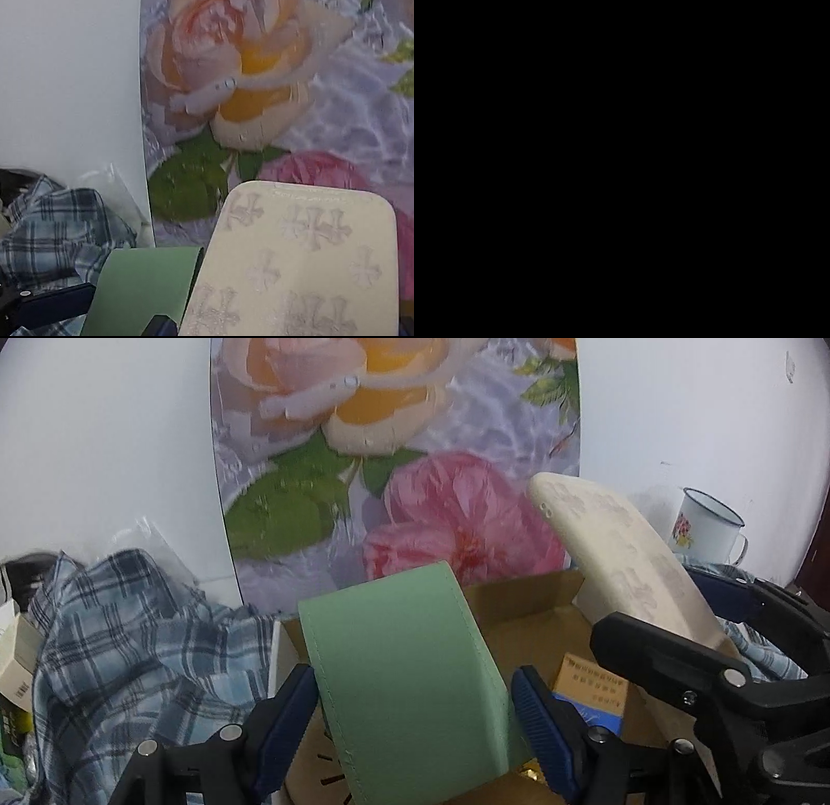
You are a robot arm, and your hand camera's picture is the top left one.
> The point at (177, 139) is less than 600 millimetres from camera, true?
Yes
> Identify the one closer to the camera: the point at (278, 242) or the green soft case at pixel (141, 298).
point at (278, 242)
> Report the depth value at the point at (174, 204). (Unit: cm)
33.4
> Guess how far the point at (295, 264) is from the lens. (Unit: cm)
11.2
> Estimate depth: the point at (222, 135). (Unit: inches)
11.4
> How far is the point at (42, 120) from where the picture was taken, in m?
0.513
